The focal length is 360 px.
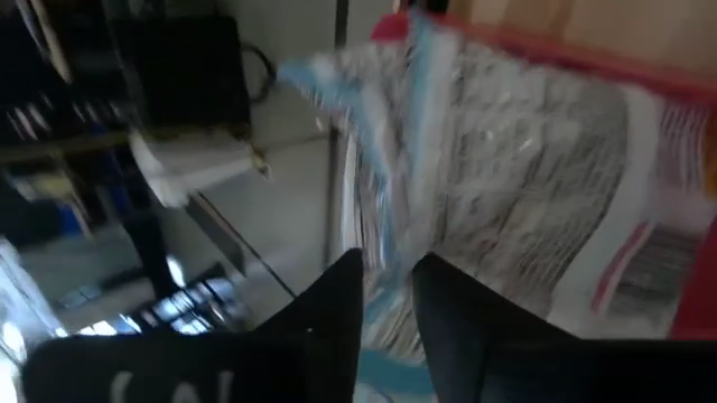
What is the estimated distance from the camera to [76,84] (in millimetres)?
1737

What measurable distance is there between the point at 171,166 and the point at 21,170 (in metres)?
0.681

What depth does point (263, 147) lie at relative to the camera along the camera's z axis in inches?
80.60

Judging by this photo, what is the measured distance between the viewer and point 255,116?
78.01 inches

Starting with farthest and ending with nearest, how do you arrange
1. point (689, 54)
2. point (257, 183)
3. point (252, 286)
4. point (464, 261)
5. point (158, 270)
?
point (158, 270)
point (252, 286)
point (257, 183)
point (689, 54)
point (464, 261)

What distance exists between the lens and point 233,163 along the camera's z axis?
80.87 inches

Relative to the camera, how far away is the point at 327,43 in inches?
53.33

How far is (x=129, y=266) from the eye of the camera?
12.032ft

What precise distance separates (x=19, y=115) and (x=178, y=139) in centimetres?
66.5

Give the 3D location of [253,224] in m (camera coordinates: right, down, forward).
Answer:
(-0.766, 0.136, 2.576)

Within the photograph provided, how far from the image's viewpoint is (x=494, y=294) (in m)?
0.074

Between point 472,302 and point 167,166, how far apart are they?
201.6 centimetres

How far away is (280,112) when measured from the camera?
1.780 m

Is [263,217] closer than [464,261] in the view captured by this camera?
No

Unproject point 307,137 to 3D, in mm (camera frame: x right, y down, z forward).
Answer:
(-251, -316, 1684)

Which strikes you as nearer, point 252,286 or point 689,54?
point 689,54

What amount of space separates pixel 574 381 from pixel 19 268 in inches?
169.05

